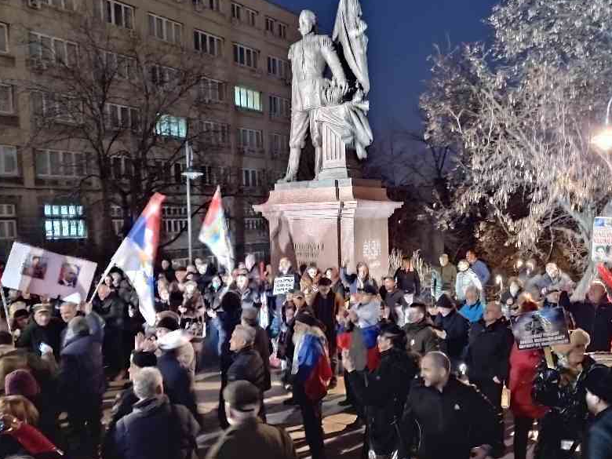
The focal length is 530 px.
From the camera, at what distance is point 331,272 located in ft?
31.5

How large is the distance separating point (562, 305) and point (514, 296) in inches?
72.5

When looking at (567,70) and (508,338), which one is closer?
(508,338)

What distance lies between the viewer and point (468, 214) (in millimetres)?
20780

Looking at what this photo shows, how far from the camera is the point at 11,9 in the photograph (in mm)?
26925

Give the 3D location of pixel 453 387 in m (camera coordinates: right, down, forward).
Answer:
(1.05, 1.13, 3.81)

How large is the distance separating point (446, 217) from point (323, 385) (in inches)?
551

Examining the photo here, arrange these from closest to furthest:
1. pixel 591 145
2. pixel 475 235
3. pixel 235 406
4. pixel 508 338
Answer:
pixel 235 406 → pixel 508 338 → pixel 591 145 → pixel 475 235

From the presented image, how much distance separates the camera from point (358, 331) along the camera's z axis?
555 centimetres

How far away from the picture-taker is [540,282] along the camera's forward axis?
31.7 feet

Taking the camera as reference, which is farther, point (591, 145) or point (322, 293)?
point (591, 145)

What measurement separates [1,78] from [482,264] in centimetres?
2600

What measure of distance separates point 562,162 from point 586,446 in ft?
41.2

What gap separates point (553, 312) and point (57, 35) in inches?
1185

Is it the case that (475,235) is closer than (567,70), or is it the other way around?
(567,70)

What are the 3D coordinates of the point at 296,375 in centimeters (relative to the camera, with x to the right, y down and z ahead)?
(-10, 146, 535)

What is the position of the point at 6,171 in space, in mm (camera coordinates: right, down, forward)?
(-15322, -2977, 27503)

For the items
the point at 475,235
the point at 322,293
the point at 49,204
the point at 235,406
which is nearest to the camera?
the point at 235,406

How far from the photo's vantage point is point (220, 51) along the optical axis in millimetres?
40509

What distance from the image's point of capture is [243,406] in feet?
10.6

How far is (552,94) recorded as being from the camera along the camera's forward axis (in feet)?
46.2

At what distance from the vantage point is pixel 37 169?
2859cm

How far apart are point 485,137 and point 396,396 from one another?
12.8m
